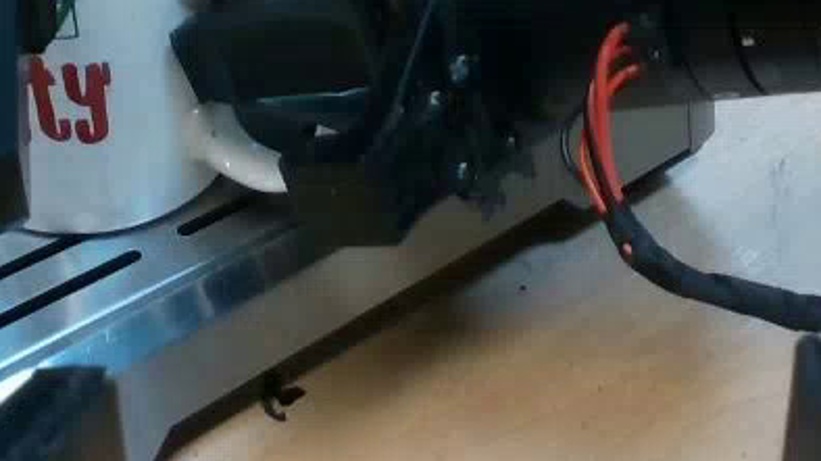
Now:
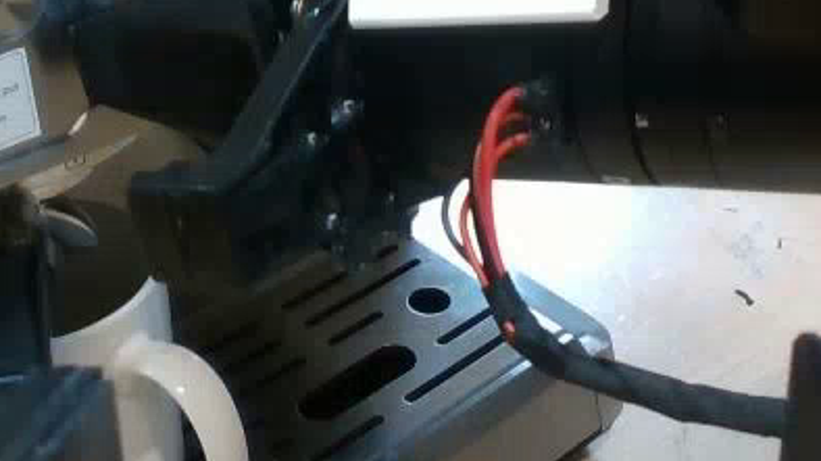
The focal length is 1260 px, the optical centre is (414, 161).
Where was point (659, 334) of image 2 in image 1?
hidden
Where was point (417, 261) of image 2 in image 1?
out of view
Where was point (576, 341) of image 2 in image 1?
hidden
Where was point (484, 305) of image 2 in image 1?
out of view
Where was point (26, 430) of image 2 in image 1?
on the gripper
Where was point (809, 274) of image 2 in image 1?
out of view
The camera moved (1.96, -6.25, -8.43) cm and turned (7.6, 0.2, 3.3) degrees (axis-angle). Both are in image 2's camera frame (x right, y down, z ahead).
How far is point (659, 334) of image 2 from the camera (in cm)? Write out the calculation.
Same point in image 1: hidden, so can't triangulate
Depth by eye ≈ 61.6 cm
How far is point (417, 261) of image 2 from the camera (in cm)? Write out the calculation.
Same point in image 1: out of view, so can't triangulate
Depth by eye ≈ 56.5 cm
